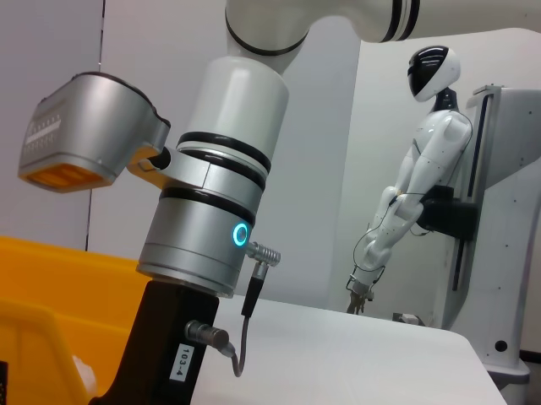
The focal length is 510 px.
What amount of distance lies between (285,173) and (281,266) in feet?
0.488

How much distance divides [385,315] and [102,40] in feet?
7.555

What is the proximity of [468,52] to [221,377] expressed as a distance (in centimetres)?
248.2

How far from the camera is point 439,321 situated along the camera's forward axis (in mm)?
2069

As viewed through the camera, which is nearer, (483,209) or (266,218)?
(266,218)

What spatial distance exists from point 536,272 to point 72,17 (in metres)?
2.929

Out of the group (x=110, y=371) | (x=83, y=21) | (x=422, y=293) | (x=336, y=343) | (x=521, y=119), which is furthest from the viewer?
(x=422, y=293)

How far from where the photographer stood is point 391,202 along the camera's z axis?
1.924m

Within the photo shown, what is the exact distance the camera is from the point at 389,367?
23.41 inches

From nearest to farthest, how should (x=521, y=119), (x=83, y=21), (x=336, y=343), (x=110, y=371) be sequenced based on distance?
(x=110, y=371) → (x=336, y=343) → (x=83, y=21) → (x=521, y=119)

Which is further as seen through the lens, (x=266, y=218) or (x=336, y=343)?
(x=266, y=218)

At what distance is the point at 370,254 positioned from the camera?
1931 mm

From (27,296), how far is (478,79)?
8.395ft

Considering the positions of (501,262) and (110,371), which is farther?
(501,262)

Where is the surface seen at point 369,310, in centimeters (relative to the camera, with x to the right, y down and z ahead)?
(56.3, 57.2, 277.6)

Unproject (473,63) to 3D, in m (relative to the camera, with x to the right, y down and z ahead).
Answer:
(1.033, -0.701, 2.575)

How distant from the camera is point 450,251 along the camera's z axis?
203.7cm

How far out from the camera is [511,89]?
6.128 feet

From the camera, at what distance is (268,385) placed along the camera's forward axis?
1.701ft

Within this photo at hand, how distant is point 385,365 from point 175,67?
1.746 ft

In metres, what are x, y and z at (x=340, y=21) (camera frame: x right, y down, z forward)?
(0.113, -0.276, 0.777)

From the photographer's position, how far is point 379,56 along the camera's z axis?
256.6 cm

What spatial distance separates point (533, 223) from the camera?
193.0 cm
